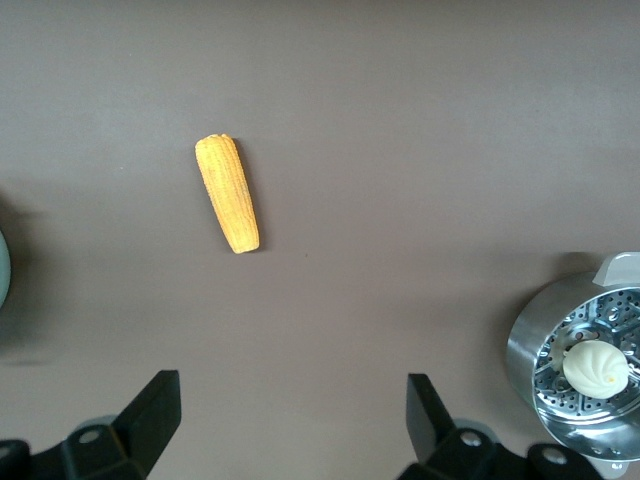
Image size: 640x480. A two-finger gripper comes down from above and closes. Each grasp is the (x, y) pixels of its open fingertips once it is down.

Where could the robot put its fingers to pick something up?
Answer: [[208, 200], [257, 187]]

